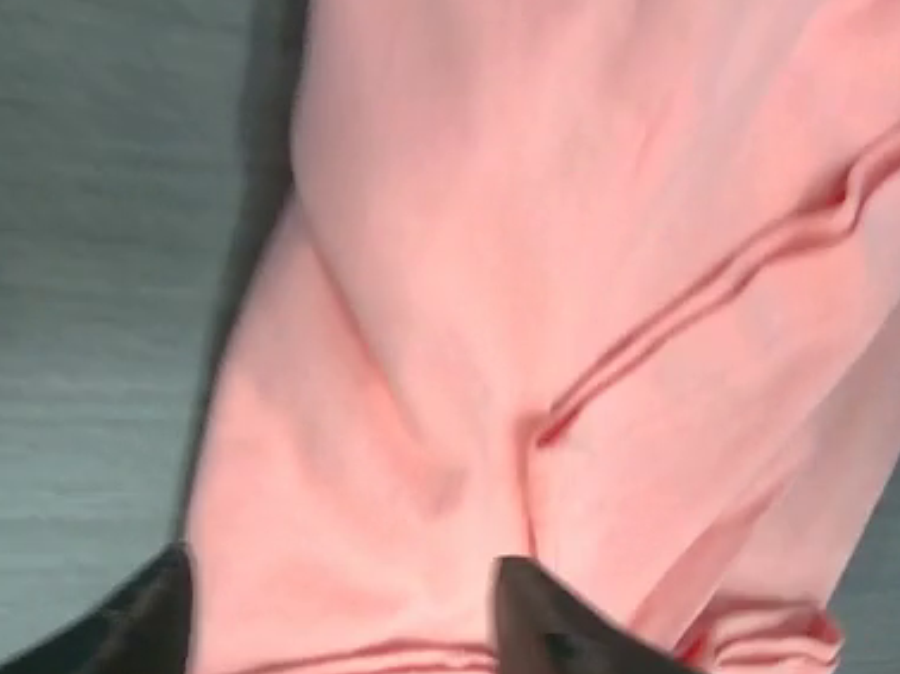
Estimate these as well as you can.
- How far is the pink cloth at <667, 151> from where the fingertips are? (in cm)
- 12.9 cm
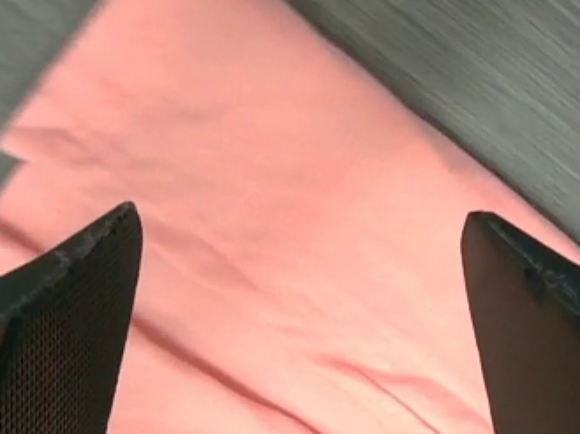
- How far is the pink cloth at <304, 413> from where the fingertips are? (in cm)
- 17.3 cm
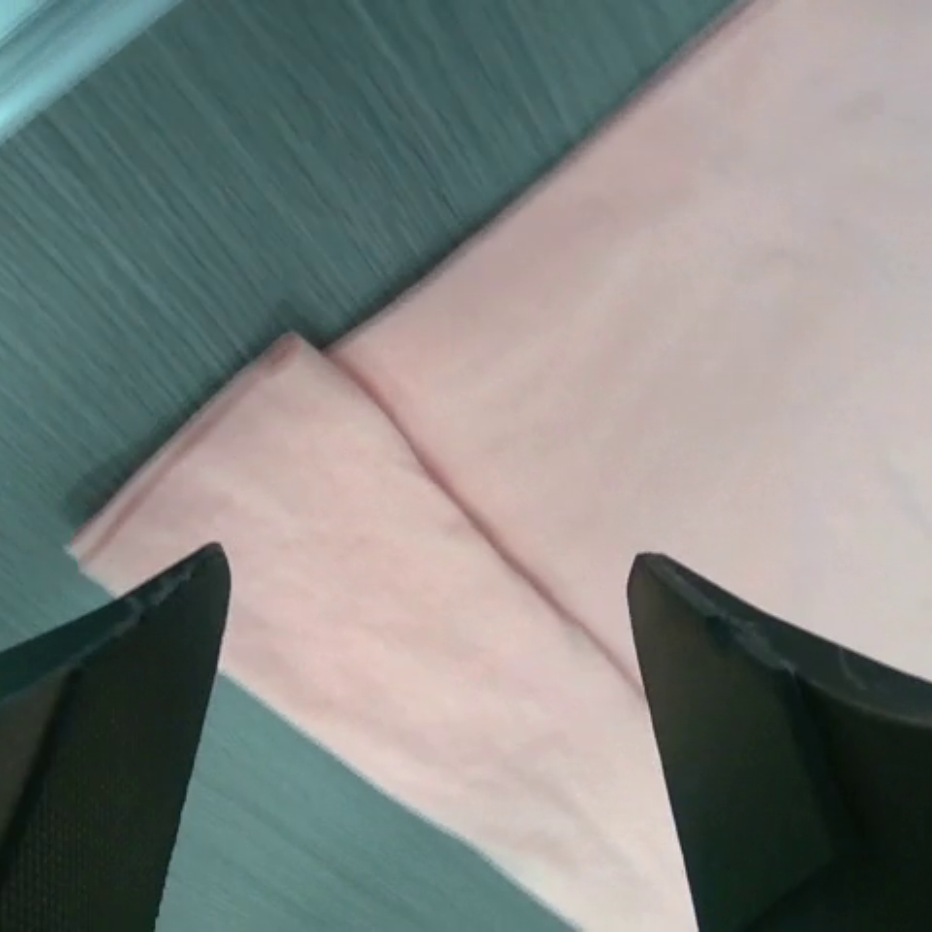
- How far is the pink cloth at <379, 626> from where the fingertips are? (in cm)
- 13.6 cm
